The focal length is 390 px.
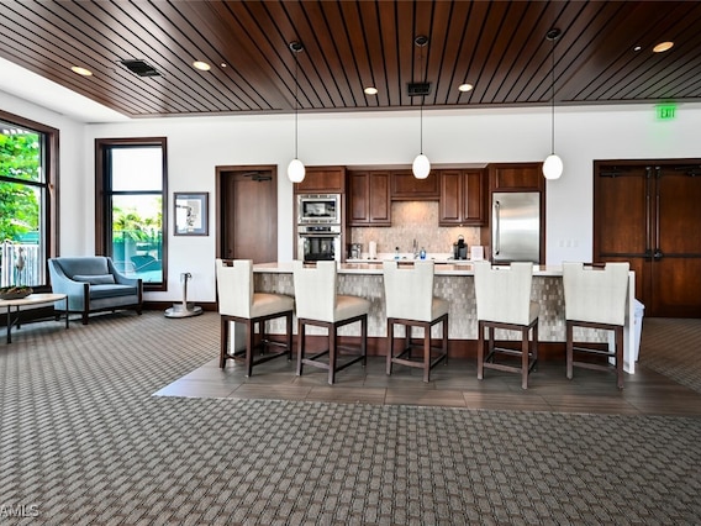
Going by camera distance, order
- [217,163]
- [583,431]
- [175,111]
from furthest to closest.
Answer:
[217,163] > [175,111] > [583,431]

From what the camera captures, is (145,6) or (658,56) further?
(658,56)

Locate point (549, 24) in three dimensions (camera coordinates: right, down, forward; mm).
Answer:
(1630, -1953, 3237)

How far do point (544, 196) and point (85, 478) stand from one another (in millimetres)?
6185

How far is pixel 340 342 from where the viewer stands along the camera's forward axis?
13.4 ft

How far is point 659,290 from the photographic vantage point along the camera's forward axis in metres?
6.19

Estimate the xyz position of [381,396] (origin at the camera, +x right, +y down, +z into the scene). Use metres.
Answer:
(0.23, 1.00, 2.93)

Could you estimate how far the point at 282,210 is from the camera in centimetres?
661

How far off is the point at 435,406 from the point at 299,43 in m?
3.26

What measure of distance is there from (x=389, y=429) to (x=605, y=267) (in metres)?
2.16

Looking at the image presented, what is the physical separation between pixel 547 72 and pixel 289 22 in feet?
8.94

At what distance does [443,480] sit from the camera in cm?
188

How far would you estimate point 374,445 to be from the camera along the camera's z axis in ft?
7.27

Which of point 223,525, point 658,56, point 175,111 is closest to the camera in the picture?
point 223,525

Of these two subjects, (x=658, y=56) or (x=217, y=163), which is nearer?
(x=658, y=56)

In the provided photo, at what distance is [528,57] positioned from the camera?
3.80 meters

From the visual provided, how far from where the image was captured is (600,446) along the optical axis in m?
2.20

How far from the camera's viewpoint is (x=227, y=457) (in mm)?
2083

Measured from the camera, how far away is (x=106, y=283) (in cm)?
625

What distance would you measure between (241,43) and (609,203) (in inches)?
229

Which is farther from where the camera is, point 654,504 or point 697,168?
point 697,168

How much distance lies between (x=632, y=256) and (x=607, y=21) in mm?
4247

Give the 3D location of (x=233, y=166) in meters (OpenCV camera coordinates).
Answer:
(-2.00, -1.66, 6.75)
